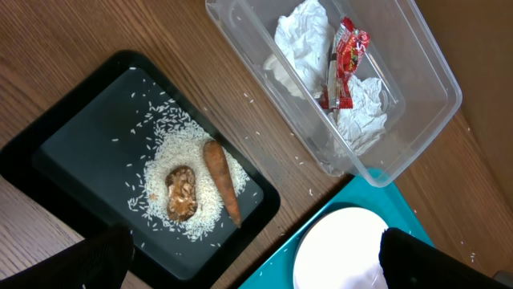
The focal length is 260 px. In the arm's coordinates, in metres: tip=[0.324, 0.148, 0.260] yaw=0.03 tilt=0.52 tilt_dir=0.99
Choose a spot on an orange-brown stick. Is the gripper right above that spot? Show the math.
Orange-brown stick: pixel (214, 156)
Going straight down, the gripper lands at: (193, 163)
Gap right in the picture: about 0.022 m
Gap up in the picture: about 0.011 m
Picture right, in the arm's axes = (cos(yaw), sin(yaw)) = (cos(0.03), sin(0.03)) = (1.000, 0.030)
Picture up, in the arm's axes = (-sin(yaw), cos(yaw)) = (-0.030, 1.000)
Move = gap right * picture right + gap up * picture up = 0.022 * (1.000, 0.030) + 0.011 * (-0.030, 1.000) = (0.022, 0.012) m
Target = tip + move = (0.324, 0.148) + (0.022, 0.012) = (0.346, 0.160) m
Length of the move = sqrt(0.022^2 + 0.012^2) = 0.025 m
Lined up (within 0.02 m)? 0.025 >= 0.02, so no
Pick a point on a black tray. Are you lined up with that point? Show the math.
Black tray: pixel (62, 161)
Going straight down, the gripper lands at: (193, 163)
Gap right in the picture: about -0.148 m
Gap up in the picture: about 0.005 m
Picture right, in the arm's axes = (cos(yaw), sin(yaw)) = (cos(0.03), sin(0.03)) = (1.000, 0.030)
Picture up, in the arm's axes = (-sin(yaw), cos(yaw)) = (-0.030, 1.000)
Move = gap right * picture right + gap up * picture up = -0.148 * (1.000, 0.030) + 0.005 * (-0.030, 1.000) = (-0.148, 0.001) m
Target = tip + move = (0.324, 0.148) + (-0.148, 0.001) = (0.176, 0.149) m
Length of the move = sqrt((-0.148)^2 + 0.001^2) = 0.148 m
Lined up (within 0.02 m)? 0.148 >= 0.02, so no
